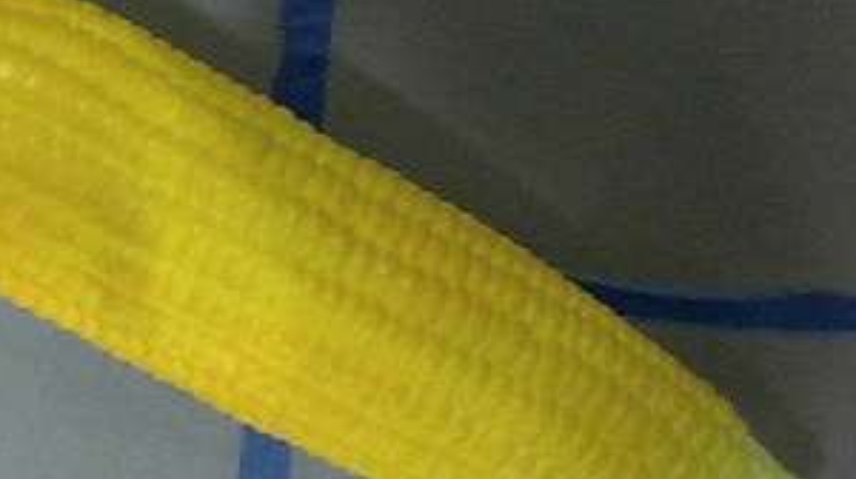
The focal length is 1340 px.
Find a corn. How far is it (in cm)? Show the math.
Position in the image: (312, 286)
Edge pixels: (263, 428), (395, 176)
Span in pixels = √((395 − 263)² + (428 − 176)²) = 284 px
Physical span ≈ 5.1 cm
Depth = focal length × physical span ÷ span in pixels = 1340 × 5.1 ÷ 284 = 24.1 cm
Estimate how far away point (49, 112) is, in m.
0.230
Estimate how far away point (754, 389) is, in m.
0.279
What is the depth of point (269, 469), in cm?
28.5
